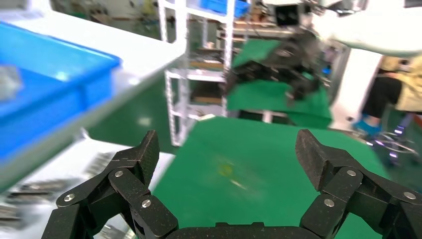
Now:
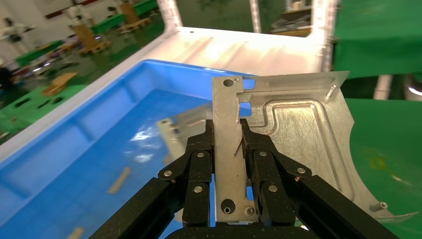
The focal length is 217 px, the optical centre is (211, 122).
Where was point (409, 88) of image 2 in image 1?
hidden
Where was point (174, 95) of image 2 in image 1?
out of view
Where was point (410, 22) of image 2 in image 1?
hidden
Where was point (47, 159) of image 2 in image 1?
out of view
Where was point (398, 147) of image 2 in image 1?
[246, 157]
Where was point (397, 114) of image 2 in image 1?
[254, 132]
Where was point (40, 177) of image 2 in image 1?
out of view
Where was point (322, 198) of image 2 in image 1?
on the gripper
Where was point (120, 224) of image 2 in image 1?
on the gripper
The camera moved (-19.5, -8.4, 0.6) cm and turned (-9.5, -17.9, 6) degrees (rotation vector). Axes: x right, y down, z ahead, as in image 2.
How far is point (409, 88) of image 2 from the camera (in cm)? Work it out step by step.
Match in image 1: hidden, so can't triangulate
Estimated depth: about 102.3 cm
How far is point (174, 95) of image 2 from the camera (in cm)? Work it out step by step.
Match in image 1: out of view, so can't triangulate
Estimated depth: about 43.9 cm
